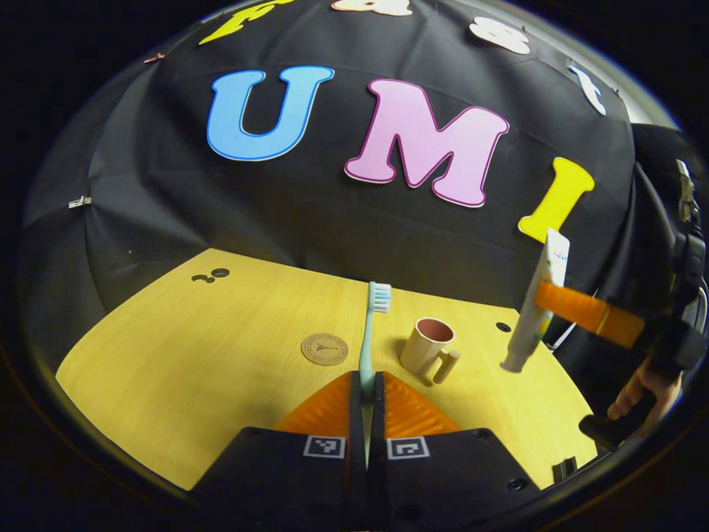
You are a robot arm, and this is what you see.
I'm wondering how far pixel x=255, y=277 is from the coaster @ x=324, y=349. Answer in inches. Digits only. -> 12.9
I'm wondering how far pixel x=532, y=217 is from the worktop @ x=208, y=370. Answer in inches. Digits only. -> 33.9
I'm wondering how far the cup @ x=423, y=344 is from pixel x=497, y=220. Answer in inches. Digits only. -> 17.4
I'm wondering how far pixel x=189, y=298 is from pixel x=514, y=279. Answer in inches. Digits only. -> 36.9
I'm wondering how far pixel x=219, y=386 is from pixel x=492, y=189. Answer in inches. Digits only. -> 29.6
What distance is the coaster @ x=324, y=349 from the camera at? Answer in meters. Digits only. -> 0.433
